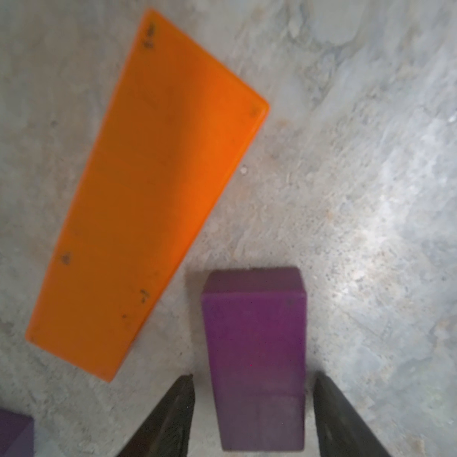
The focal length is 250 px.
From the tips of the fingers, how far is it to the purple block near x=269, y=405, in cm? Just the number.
1.5
